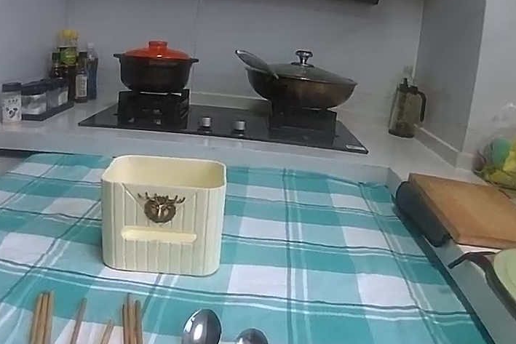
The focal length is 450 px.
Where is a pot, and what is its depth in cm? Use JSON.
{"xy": [304, 84], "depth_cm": 111.7}
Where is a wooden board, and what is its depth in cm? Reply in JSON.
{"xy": [477, 212], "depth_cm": 70.3}
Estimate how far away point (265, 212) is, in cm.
82.2
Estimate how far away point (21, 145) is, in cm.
101.6
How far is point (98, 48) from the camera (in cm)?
146.7
